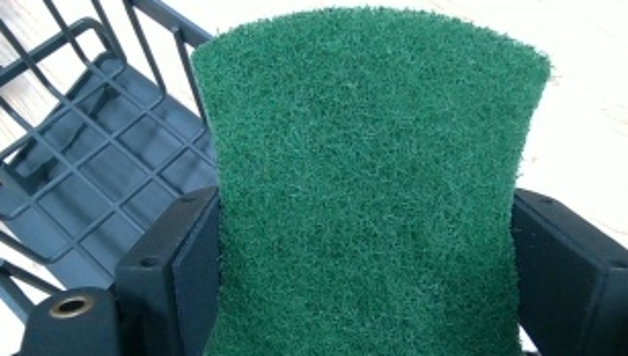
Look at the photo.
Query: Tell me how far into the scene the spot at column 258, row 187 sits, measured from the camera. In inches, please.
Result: 3.4 in
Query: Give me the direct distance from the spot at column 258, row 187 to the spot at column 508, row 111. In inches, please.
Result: 2.0 in
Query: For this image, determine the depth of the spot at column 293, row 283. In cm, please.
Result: 8.4 cm
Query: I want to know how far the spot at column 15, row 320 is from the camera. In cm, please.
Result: 19.7 cm
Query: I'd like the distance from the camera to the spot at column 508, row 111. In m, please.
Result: 0.086 m
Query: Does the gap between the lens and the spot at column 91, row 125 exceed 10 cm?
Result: yes
